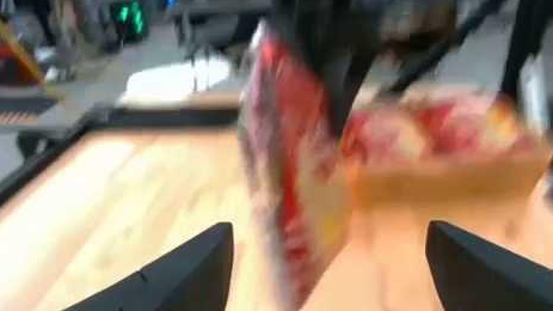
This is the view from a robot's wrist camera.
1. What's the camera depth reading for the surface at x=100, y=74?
148.7 in
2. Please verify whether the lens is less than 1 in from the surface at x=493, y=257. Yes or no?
no
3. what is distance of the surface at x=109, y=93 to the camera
128.8 in
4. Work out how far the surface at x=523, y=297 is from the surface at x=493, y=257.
0.5 in
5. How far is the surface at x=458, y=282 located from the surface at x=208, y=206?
17.2 in
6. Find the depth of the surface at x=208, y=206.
19.7 in
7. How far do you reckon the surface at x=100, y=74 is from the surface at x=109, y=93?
24.9 in
